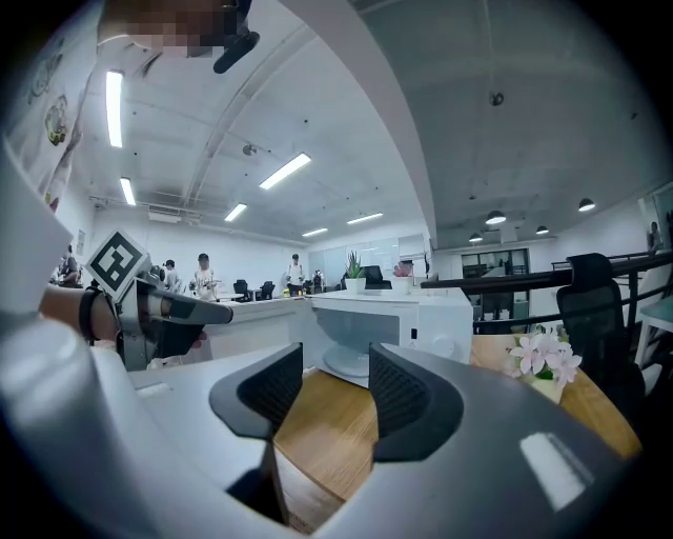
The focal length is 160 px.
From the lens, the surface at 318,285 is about 5.40 m away.
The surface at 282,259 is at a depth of 6.10 m.
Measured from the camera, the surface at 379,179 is 3.40 m away.
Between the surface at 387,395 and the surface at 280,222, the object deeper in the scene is the surface at 280,222.
